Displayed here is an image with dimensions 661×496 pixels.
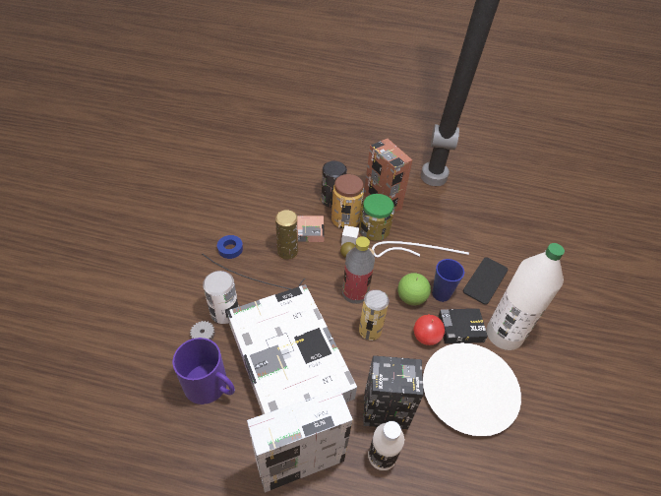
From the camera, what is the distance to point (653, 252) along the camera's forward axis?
1357 mm

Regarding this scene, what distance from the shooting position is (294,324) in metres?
1.09

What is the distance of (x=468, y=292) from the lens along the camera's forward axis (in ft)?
4.04

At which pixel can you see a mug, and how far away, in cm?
[198,365], 107.9 cm

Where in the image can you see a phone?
[485,280]

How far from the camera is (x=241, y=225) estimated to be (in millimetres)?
1352

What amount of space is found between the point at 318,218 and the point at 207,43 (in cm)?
103.7

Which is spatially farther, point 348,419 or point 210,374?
point 210,374

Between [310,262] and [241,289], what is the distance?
188 mm

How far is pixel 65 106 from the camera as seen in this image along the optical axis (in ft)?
5.42

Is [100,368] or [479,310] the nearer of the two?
[100,368]

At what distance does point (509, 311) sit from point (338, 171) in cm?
56.1

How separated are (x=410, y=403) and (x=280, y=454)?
257 mm

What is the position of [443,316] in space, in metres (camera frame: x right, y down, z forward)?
(0.263, 0.159, 1.159)

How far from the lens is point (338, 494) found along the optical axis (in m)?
0.93

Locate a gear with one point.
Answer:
(203, 329)

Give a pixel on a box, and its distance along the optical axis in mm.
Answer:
[288, 350], 1053 mm

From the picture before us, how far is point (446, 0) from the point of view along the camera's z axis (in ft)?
7.56

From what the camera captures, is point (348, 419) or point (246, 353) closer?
point (348, 419)

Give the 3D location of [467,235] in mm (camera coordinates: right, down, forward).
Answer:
(377, -34, 1366)

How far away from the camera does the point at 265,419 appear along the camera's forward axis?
2.632 feet
